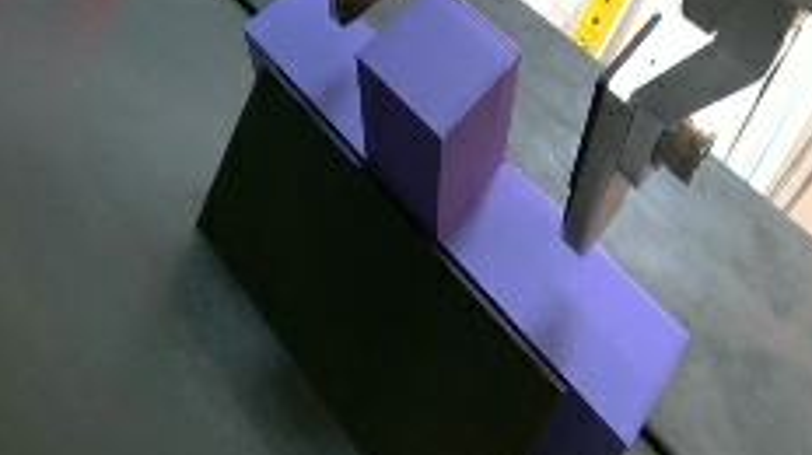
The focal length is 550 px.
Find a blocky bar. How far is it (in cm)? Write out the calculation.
Pixel: (439, 110)
Opposite edges: (371, 38), (499, 167)
Apparent size = √((499 - 371)² + (167 - 38)²) = 182 px
True size ≈ 4.7 cm
Distance from the camera = focal length × true size / apparent size = 550 × 4.7 / 182 = 14.2 cm
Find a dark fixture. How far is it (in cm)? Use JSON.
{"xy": [344, 313], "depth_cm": 16.1}
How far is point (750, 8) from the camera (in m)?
0.084
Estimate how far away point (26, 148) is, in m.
0.158
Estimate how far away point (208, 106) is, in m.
0.273
